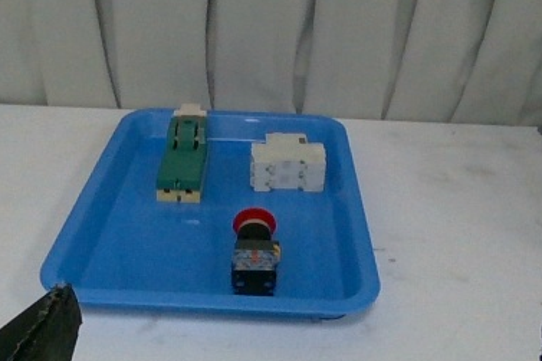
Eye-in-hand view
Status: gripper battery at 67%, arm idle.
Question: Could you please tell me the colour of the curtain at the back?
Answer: Light grey

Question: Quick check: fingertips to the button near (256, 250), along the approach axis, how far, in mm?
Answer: 294 millimeters

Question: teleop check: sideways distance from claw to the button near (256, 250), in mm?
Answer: left 3 millimeters

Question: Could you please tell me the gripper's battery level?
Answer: The gripper's battery is at 67%.

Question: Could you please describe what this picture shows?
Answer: Several electrical-looking parts sit in a shallow container on a pale surface, with a pleated curtain behind.

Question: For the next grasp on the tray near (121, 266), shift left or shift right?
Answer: left

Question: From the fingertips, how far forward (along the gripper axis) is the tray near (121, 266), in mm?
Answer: 318 millimeters

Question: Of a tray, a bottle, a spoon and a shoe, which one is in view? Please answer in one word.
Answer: Tray

